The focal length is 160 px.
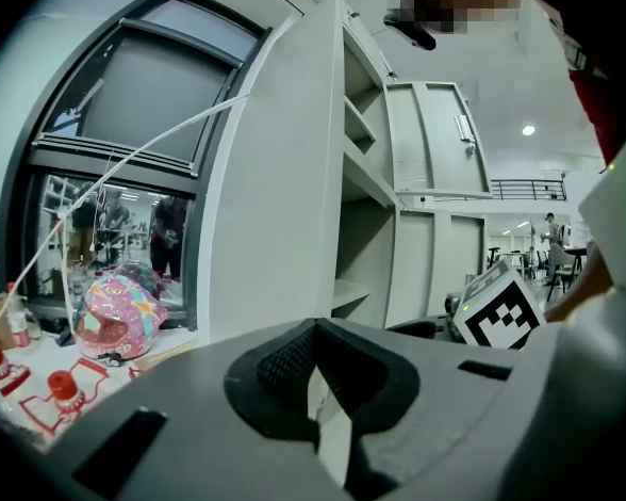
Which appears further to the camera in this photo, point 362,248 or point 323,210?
point 362,248

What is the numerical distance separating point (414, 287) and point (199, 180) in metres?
0.895

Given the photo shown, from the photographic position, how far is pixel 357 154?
20.3cm

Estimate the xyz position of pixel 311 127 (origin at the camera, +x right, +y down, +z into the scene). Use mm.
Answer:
(-2, -161, 176)

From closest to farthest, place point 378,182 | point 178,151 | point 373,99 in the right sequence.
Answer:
point 378,182
point 373,99
point 178,151

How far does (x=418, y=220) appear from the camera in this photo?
349 mm

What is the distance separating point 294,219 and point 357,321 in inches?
14.37

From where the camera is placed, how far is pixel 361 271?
0.428 m

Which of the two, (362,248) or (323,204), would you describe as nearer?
(323,204)

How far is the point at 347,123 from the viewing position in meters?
0.358

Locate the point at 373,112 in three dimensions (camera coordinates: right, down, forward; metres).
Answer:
(0.203, -0.457, 0.410)

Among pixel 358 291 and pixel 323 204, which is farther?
pixel 358 291

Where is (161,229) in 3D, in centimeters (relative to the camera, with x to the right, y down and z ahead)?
(-71.1, -8.7, 58.0)

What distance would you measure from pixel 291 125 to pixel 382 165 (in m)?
0.303

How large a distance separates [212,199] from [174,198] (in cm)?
25.2

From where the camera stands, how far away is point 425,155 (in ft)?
1.086

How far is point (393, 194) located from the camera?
34.0cm

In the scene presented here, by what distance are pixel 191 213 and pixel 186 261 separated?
0.726 feet

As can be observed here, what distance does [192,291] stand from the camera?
0.624 m

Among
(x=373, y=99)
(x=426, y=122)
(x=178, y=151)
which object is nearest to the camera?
(x=426, y=122)

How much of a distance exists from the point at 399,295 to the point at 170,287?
960mm

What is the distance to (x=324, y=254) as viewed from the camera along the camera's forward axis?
6.23 inches

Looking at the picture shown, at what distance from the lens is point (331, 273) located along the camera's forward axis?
169 millimetres
